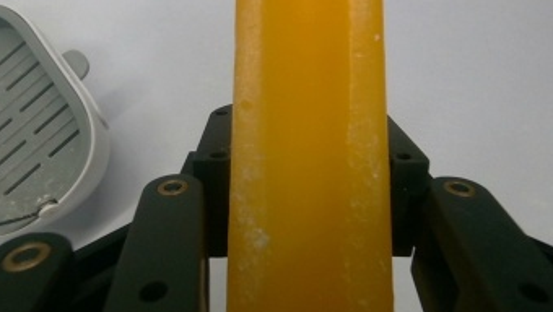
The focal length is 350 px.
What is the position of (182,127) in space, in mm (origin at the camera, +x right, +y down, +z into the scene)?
(-62, -19, 233)

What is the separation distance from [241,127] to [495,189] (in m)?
0.224

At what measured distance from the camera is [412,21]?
0.266m

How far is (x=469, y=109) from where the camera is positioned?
250 mm

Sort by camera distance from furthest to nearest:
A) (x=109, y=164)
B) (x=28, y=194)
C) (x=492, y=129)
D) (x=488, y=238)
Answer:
(x=492, y=129), (x=109, y=164), (x=28, y=194), (x=488, y=238)

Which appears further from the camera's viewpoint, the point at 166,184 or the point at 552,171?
the point at 552,171

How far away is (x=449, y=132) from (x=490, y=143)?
2.9 centimetres

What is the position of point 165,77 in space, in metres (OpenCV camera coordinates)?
(-0.077, -0.055, 0.241)

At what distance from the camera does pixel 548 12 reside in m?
0.276

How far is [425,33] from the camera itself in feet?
0.866

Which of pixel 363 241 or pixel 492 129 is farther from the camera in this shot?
pixel 492 129

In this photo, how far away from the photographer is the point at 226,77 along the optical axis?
24.4cm

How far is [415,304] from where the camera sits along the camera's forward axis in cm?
21.3

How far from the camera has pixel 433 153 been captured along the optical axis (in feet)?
0.787

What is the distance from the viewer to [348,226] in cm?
7.2

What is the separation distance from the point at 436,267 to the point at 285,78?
0.166ft

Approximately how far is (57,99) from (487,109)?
27.7 centimetres

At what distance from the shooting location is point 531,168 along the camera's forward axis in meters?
0.242

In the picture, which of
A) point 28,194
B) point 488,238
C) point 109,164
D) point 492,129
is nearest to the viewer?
point 488,238

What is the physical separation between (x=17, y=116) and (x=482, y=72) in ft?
1.001

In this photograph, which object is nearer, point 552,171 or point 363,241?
point 363,241

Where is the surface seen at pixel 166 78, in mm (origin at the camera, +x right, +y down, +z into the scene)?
(-76, -53, 241)

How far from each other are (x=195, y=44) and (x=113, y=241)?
20.3 cm
